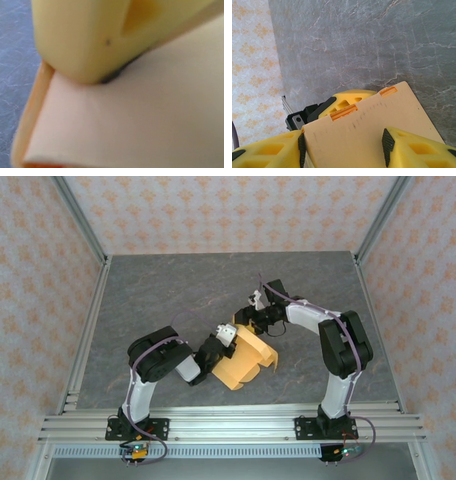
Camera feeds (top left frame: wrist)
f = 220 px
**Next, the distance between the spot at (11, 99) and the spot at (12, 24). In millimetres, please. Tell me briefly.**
About 151 mm, straight-line.

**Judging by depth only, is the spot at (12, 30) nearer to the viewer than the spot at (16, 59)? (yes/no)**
No

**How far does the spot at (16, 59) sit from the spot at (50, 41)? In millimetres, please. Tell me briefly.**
Approximately 199 mm.

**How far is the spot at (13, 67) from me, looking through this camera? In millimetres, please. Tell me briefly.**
About 210 mm from the camera.

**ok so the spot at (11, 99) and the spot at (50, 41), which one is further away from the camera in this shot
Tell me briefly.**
The spot at (11, 99) is the more distant one.

